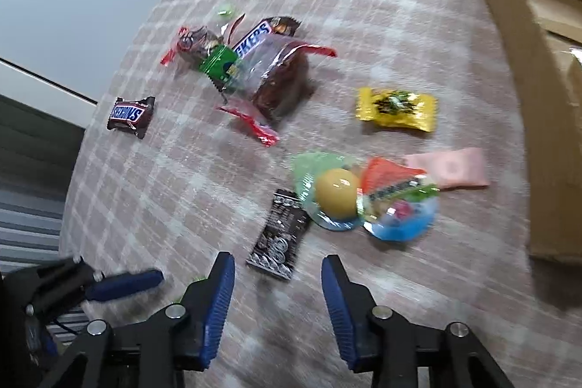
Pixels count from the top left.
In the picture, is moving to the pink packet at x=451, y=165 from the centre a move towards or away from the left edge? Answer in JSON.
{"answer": "away from"}

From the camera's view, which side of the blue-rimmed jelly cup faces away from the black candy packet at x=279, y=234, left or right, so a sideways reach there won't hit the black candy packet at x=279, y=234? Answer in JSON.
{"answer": "right"}

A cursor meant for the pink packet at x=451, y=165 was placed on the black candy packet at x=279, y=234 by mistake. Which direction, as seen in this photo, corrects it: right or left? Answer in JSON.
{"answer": "right"}

